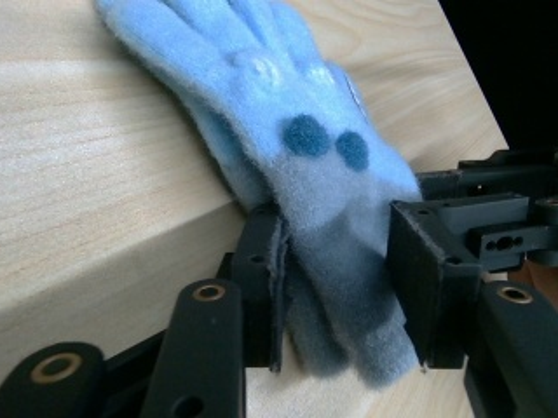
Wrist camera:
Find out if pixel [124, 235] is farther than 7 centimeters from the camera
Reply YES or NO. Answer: YES.
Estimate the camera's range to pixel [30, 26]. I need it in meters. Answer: Approx. 0.09 meters.
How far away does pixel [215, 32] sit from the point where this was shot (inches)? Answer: Approx. 4 inches.
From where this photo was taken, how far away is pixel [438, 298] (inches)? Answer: Approx. 3 inches.
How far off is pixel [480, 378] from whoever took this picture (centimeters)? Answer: Approx. 6 centimeters.
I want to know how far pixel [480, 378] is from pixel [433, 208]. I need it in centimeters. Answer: Approx. 4 centimeters.
